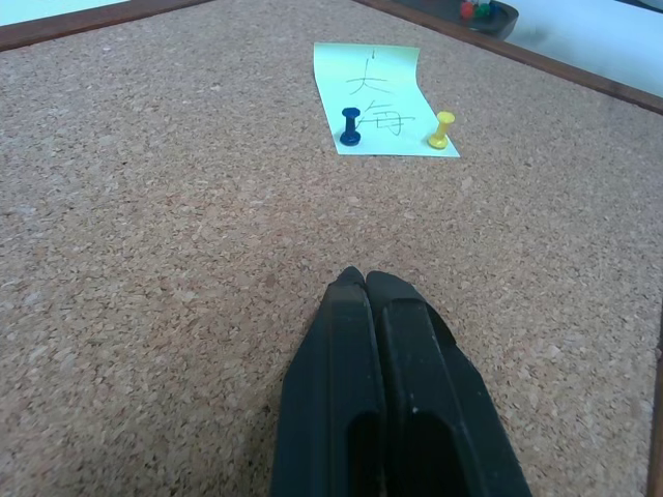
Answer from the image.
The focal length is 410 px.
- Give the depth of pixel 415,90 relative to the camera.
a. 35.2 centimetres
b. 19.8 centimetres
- b
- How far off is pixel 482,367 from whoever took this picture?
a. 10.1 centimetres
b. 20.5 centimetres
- a
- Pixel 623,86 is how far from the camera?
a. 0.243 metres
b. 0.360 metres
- a
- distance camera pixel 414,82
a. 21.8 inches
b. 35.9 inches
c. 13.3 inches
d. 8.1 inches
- d
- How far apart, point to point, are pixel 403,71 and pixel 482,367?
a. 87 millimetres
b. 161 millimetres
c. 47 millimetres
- b
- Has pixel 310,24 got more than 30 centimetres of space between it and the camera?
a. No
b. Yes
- a
